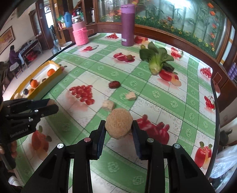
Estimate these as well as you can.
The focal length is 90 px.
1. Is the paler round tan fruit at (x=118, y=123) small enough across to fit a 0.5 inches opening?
nope
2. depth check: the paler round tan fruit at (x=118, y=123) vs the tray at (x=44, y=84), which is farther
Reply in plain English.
As for the paler round tan fruit at (x=118, y=123) and the tray at (x=44, y=84), the farther away is the tray.
